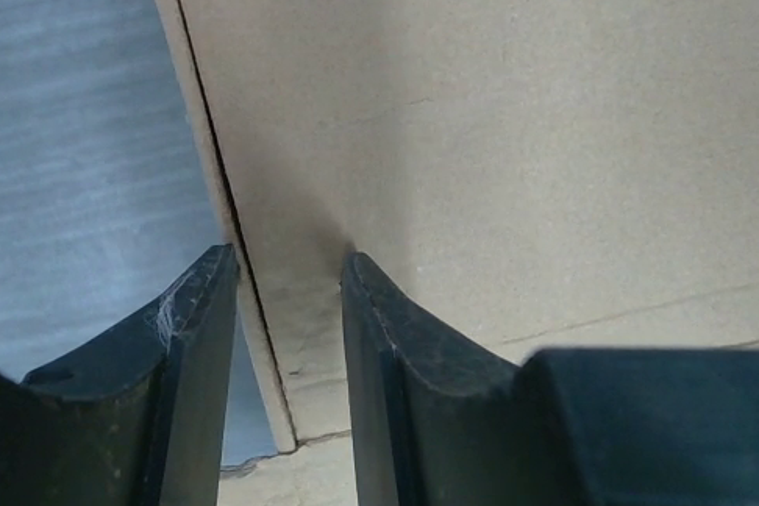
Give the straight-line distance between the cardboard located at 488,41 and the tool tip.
Approx. 0.097 m.
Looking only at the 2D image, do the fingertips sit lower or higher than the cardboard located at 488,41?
Lower.
